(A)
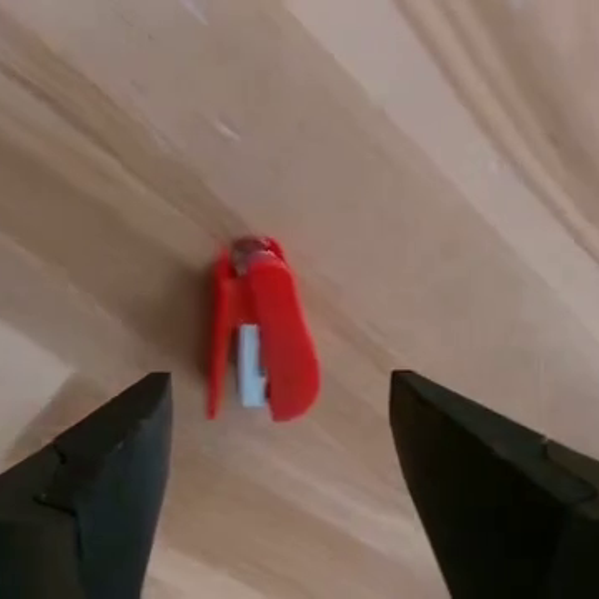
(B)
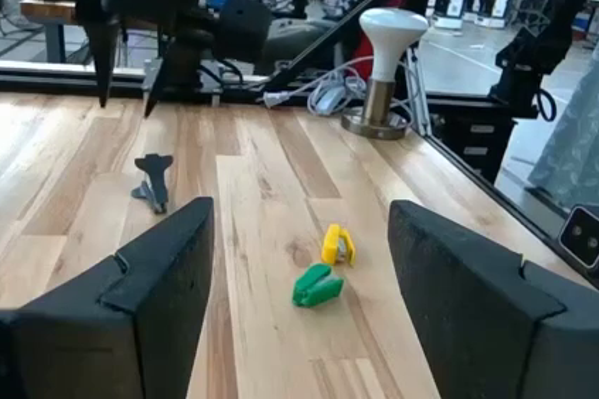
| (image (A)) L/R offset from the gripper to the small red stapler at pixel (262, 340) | Left: 0.5cm |
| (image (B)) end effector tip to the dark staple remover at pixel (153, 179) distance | 34.3cm |
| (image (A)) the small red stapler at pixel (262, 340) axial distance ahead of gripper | 1.7cm |
